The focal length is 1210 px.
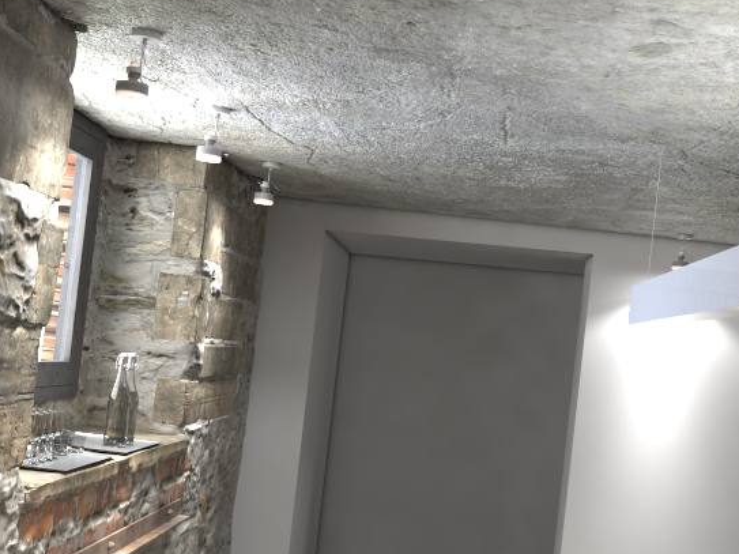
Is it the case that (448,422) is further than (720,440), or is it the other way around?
(448,422)

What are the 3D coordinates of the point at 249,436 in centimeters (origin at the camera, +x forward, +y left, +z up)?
(582, 58, -77)

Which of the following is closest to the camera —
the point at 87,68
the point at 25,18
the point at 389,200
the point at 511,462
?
the point at 25,18

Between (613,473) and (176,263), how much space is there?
7.93ft

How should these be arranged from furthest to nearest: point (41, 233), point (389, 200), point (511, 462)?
point (511, 462) > point (389, 200) > point (41, 233)

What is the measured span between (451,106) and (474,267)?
392 centimetres

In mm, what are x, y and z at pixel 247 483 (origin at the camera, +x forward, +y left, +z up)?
(5799, 591, -999)

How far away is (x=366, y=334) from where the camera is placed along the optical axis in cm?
717

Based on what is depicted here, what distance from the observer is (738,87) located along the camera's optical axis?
2.71 m

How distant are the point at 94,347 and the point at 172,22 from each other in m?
2.04

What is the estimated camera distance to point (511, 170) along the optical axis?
4.26 m

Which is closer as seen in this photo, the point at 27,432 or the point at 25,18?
the point at 25,18

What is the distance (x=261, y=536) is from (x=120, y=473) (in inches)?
89.6

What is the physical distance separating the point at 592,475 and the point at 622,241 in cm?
112

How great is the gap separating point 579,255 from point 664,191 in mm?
1586

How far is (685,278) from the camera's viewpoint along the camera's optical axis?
2652 mm

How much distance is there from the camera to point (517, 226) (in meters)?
5.79

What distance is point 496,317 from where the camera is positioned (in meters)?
7.12

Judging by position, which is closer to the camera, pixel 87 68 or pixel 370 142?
pixel 87 68

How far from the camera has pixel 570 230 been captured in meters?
5.77

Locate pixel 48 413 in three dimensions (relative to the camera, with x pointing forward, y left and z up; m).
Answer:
(3.21, 0.85, -0.36)

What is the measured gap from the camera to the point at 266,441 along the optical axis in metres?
5.81

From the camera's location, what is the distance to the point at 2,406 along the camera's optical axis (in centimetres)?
264
